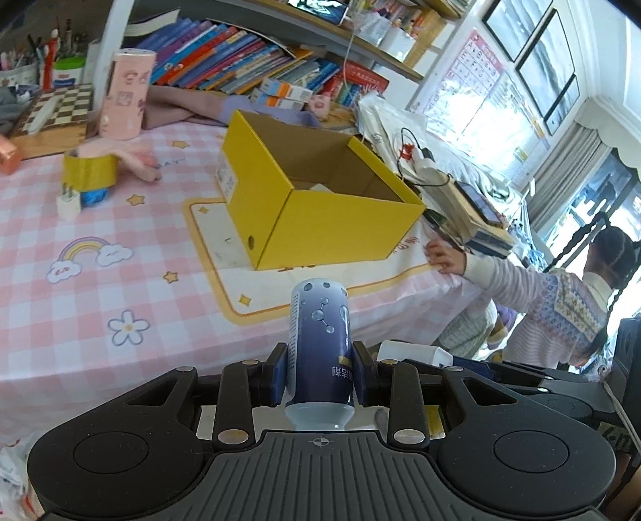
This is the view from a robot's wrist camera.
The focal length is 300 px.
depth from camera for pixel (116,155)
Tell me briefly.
From the lens, pixel (116,155) is about 29.7 cm away.
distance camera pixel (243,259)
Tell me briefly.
Pixel (243,259) is at a depth of 35.3 cm.
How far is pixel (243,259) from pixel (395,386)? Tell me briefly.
Going straight from pixel (243,259) to pixel (395,386) covers 29.8 cm.
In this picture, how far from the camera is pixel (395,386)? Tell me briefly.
The distance between the lens and pixel (395,386) is 8.1 cm.
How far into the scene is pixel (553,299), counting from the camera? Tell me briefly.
The distance from the camera to pixel (553,299) is 53.3 cm.
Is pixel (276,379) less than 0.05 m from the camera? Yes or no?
No
